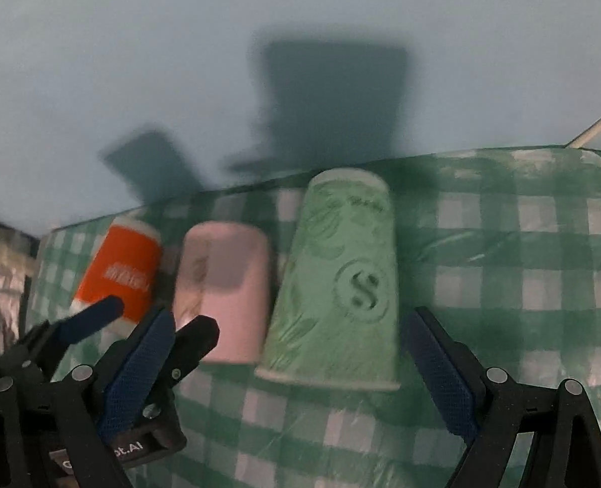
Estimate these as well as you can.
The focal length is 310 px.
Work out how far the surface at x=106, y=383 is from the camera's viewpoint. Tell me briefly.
0.064 metres, roughly.
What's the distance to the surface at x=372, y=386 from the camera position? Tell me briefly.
Roughly 0.136 metres.
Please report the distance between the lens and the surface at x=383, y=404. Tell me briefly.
0.193 metres or so.
